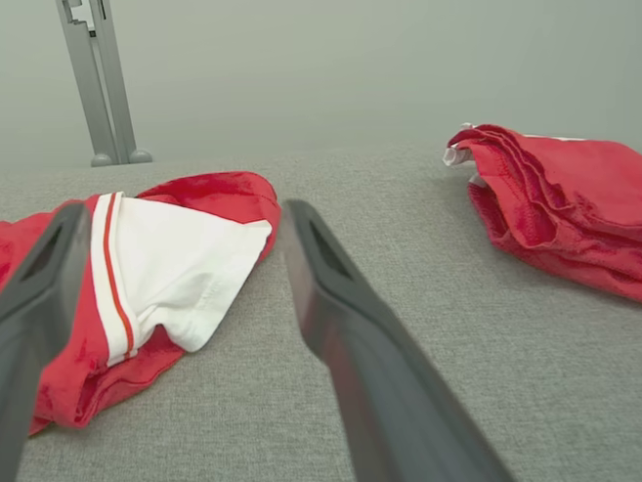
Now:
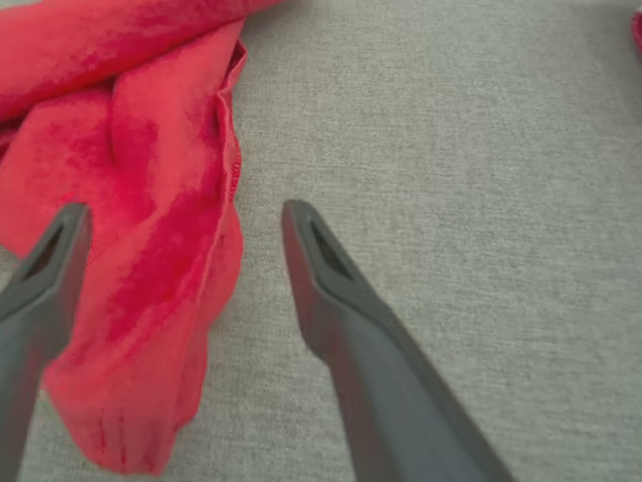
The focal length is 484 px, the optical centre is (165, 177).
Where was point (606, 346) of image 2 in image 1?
[465, 383]
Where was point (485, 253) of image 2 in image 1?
hidden
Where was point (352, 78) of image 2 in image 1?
hidden
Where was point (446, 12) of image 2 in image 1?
[353, 191]
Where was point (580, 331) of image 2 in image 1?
[450, 376]
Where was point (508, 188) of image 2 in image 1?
[401, 299]
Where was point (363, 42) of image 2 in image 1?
hidden
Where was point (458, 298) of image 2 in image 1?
hidden
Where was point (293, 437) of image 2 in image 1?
[295, 456]
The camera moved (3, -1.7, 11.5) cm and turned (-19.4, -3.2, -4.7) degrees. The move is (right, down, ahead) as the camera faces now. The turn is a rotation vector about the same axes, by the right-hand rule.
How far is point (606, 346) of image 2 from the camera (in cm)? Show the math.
Same point in image 1: (465, 383)
Lens distortion: too large to triangulate
Depth by eye ≈ 13.3 cm
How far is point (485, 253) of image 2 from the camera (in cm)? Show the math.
Same point in image 1: hidden, so can't triangulate
Depth by eye ≈ 15.6 cm
